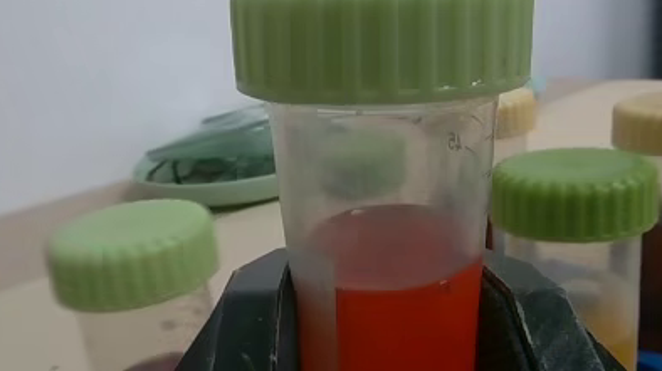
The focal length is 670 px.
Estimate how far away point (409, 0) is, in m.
0.062
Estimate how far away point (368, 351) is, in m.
0.077
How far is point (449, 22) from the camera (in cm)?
6.4
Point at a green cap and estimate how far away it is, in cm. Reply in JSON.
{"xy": [372, 37], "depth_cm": 6.3}
